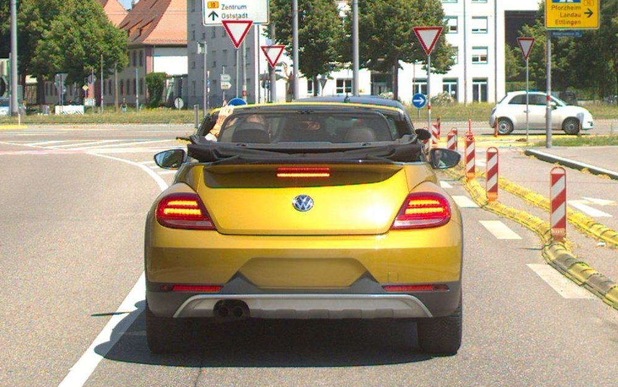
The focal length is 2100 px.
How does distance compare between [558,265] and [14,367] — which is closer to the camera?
[14,367]

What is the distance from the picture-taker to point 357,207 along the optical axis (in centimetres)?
1114

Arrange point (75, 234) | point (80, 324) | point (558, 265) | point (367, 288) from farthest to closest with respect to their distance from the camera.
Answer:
point (75, 234), point (558, 265), point (80, 324), point (367, 288)

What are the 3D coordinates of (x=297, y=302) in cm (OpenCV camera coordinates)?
(-6, 56, 1092)

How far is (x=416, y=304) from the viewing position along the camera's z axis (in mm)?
11064

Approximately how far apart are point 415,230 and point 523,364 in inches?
46.7

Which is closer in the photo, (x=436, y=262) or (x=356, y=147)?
(x=436, y=262)

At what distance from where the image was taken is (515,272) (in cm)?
1756

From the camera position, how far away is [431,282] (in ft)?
36.3

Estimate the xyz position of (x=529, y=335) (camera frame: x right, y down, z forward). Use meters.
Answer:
(1.38, 0.88, 13.13)

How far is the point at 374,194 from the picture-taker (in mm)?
11217

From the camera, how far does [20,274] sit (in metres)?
17.7

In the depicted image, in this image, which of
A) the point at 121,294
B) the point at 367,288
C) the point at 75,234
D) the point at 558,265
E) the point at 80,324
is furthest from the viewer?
the point at 75,234

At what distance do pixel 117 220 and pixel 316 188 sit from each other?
538 inches

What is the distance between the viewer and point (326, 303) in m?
10.9

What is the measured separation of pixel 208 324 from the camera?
36.3 feet

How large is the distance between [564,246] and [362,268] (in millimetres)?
9007

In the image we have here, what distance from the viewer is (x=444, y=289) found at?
11032mm

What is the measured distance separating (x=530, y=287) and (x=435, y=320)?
5167 mm

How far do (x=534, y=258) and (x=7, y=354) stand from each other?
24.7ft

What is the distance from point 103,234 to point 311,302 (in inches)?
466

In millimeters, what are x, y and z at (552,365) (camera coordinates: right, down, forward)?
(1359, 949, 11745)

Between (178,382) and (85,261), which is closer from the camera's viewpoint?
(178,382)
